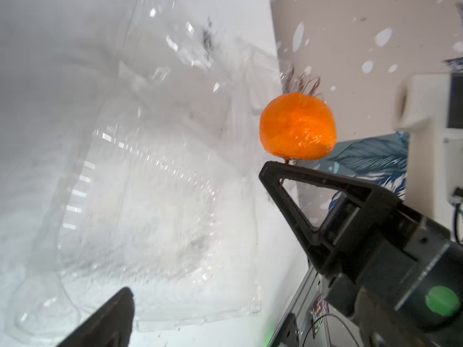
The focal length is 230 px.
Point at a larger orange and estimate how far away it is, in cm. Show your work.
Location: (297, 132)
Endpoints: (259, 126), (335, 126)
Size in pixels = 335 − 259 = 76 px
True size ≈ 5.2 cm
Depth = focal length × true size / size in pixels = 230 × 5.2 / 76 = 15.7 cm
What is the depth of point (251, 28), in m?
0.471
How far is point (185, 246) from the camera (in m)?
0.270
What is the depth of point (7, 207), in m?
0.150
